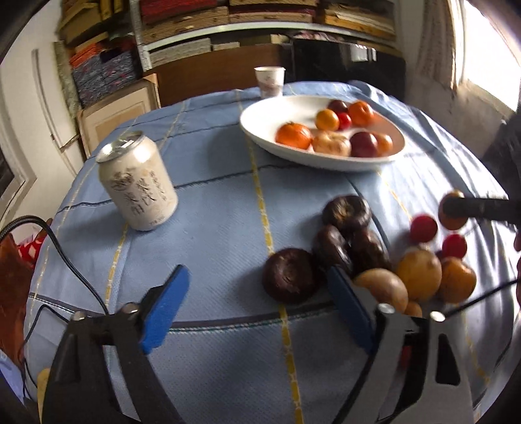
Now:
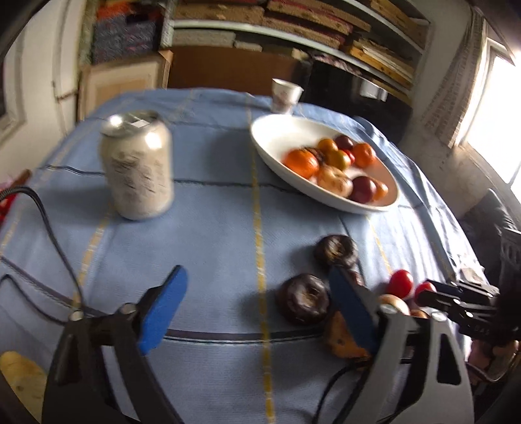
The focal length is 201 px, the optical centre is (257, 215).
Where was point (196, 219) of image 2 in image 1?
[203, 215]
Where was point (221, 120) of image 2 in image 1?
[215, 120]
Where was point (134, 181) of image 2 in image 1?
[135, 194]
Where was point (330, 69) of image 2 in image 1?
[313, 44]
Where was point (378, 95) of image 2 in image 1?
[368, 56]
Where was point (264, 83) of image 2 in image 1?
[251, 75]
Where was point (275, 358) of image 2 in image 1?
[297, 336]
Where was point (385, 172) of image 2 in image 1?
[387, 124]
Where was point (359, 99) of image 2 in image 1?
[352, 66]
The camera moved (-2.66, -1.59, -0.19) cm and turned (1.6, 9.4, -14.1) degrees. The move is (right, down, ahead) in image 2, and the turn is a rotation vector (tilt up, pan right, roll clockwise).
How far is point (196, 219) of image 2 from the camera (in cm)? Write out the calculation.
In image 1: (203, 215)
Lens distortion: small
With the camera's turn undone = (203, 215) rotated by (-1.6, -9.4, 14.1) degrees = (167, 203)
Disparity in x = 167 - 196 = -29 px
Pixels from centre = 167 - 257 = -90 px
Depth = (focal length * move right - pixels from centre * move ahead) / disparity = (201 * (-2.66) - (-90) * (-0.19)) / (-29) = (-534.66 - 17.1) / (-29) = -551.76 / (-29) = 19.0 cm
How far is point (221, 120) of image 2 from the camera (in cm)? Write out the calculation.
In image 1: (215, 120)
Lens distortion: too large to triangulate
Depth by eye: about 36.2 cm
